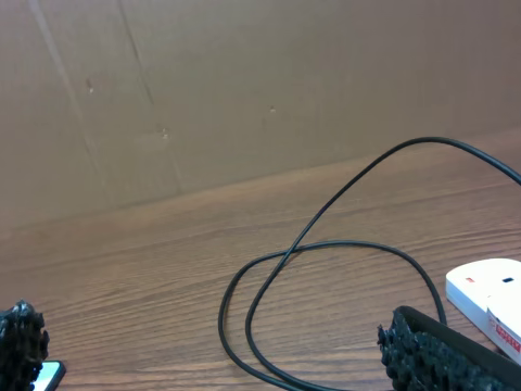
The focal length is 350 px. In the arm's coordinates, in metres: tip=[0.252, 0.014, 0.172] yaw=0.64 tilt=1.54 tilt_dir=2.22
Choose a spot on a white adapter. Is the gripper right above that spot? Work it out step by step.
White adapter: at (513, 302)
Spot straight below the gripper: below the picture
Error right in the picture ≈ 0.162 m
Error up in the picture ≈ 0.105 m
Picture right, in the arm's axes = (cos(yaw), sin(yaw)) = (cos(0.64), sin(0.64)) = (0.802, 0.597)
Picture up, in the arm's axes = (-sin(yaw), cos(yaw)) = (-0.597, 0.802)
Move = error right × picture right + error up × picture up = 0.162 × (0.802, 0.597) + 0.105 × (-0.597, 0.802) = (0.067, 0.181) m
Target = tip + move = (0.252, 0.014) + (0.067, 0.181) = (0.319, 0.195) m
Length of the move = √(0.067² + 0.181²) = 0.193 m
Lined up (within 0.02 m)? 0.193 ≥ 0.02, so no
